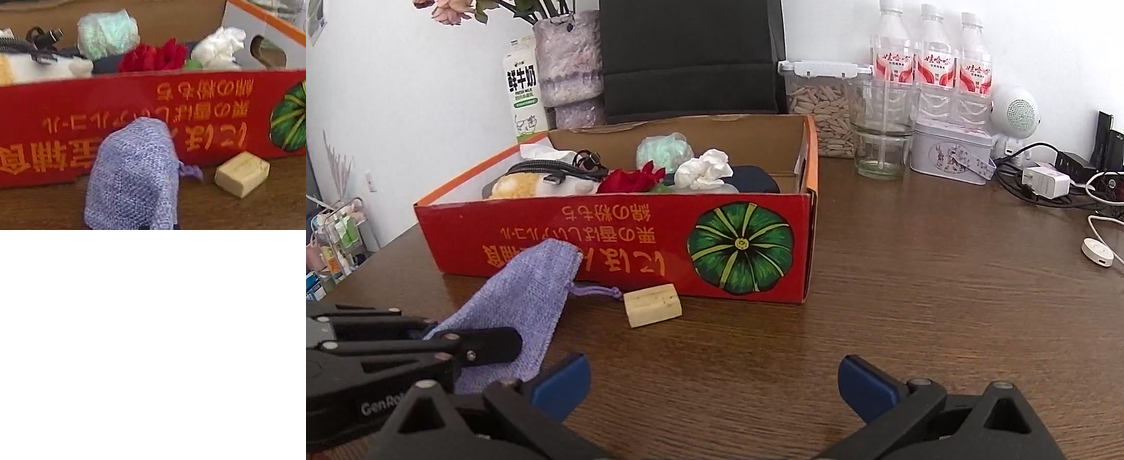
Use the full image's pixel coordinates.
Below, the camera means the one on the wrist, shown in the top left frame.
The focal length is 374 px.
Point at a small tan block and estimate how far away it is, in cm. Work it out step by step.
Position in the image: (242, 174)
Edge pixels: (230, 159), (254, 188)
Size in the image = sqrt((254 - 230)**2 + (188 - 159)**2) = 38 px
Real size ~ 2.4 cm
Distance = focal length * real size / size in the image = 374 * 2.4 / 38 = 23.6 cm
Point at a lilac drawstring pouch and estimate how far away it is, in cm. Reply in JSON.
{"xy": [135, 188], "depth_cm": 15.6}
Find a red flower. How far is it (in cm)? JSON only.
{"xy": [155, 54], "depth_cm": 25.2}
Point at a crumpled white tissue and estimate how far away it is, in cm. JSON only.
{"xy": [219, 47], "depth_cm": 27.3}
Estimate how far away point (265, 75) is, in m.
0.214
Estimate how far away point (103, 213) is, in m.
0.166
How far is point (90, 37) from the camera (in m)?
0.347
